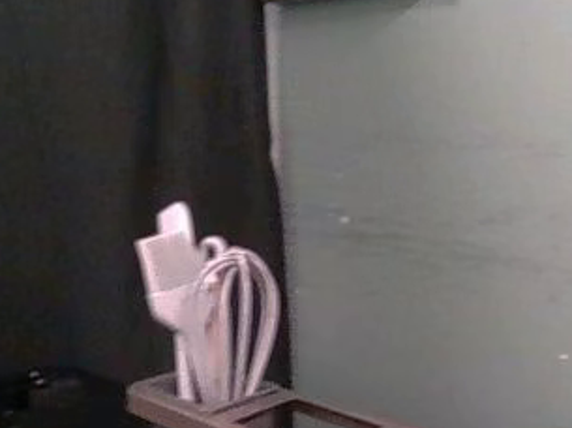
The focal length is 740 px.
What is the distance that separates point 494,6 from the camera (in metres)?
0.84

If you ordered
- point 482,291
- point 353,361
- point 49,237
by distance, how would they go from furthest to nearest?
point 353,361, point 49,237, point 482,291

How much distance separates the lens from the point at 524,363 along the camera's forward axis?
33.72 inches

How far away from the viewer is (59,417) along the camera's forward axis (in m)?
0.80

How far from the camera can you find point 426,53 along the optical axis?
0.90 m

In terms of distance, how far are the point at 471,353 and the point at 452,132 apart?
0.906 feet

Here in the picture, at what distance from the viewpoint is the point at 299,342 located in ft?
3.60

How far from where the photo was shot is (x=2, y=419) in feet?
1.67

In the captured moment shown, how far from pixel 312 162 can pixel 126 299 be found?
31.5cm

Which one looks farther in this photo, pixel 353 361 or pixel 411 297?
pixel 353 361

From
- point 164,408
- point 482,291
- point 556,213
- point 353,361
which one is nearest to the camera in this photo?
point 164,408

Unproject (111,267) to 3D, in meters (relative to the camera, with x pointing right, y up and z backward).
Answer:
(-0.228, -0.073, -1.001)

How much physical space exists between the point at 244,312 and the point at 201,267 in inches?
1.50

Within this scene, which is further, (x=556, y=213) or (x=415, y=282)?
(x=415, y=282)

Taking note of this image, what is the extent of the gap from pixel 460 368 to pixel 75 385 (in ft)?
1.74

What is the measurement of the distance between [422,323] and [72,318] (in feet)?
1.50

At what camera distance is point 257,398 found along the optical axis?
0.39 m

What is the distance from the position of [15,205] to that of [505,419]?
2.138 ft

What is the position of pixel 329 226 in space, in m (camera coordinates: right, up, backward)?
(0.062, -0.018, -1.033)

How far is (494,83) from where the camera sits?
0.85 metres

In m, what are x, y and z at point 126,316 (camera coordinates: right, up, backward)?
(-0.214, -0.140, -1.020)

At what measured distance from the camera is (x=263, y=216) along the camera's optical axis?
1057 mm

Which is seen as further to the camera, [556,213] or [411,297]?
[411,297]
